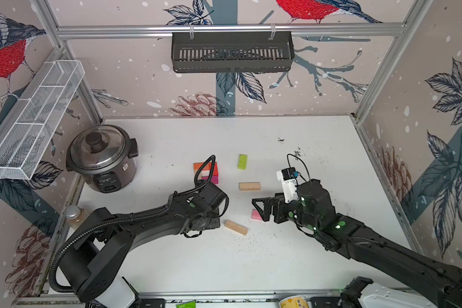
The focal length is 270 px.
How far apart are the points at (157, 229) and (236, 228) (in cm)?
41.4
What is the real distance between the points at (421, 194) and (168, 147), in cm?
90.7
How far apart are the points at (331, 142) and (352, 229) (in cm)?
60.6
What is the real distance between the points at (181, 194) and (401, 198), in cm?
82.4
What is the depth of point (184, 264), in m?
0.842
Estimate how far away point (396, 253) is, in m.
0.515
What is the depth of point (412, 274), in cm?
47.7
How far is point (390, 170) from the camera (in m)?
1.062
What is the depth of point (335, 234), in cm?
60.3
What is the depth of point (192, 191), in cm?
71.9
